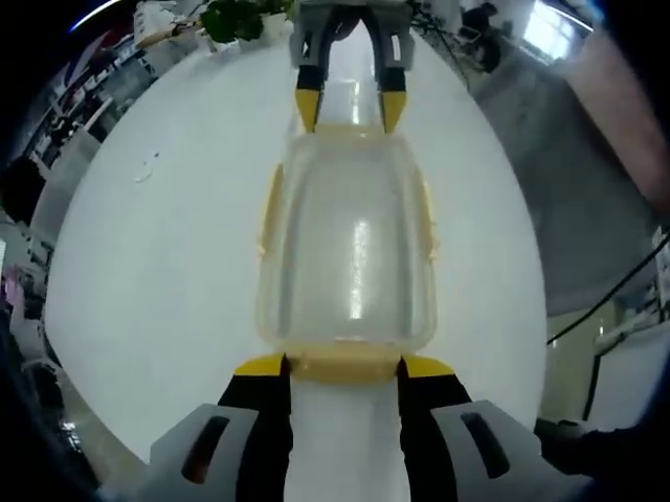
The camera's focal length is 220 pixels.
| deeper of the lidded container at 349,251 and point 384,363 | The lidded container at 349,251 |
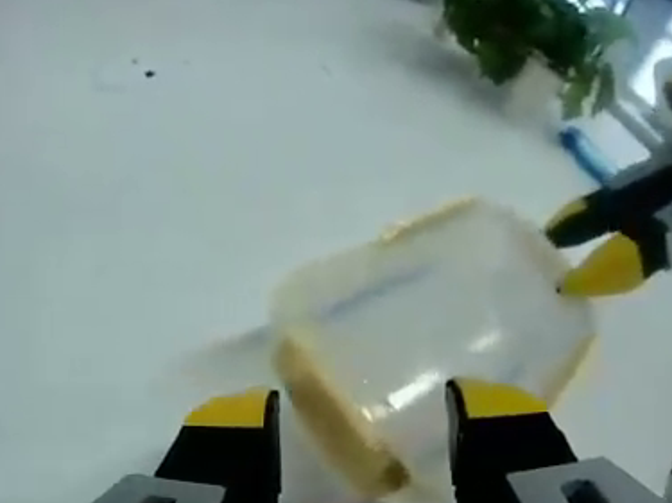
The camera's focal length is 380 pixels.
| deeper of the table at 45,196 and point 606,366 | Point 606,366 |
